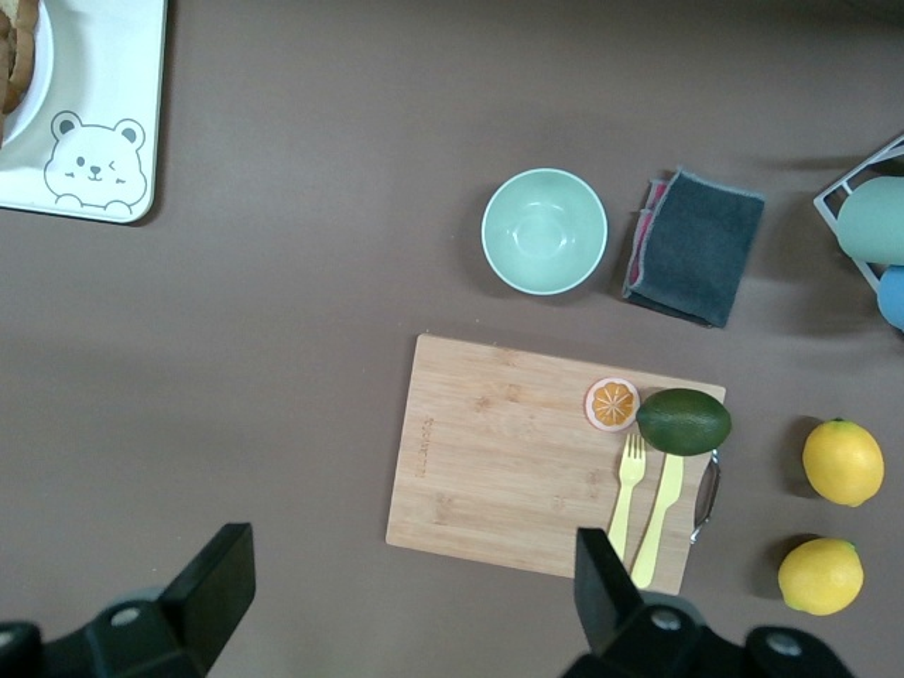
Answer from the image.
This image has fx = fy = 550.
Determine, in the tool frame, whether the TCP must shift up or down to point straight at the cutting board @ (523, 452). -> down
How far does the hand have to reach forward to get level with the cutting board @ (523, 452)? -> roughly 16.1 in
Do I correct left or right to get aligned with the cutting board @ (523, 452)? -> right
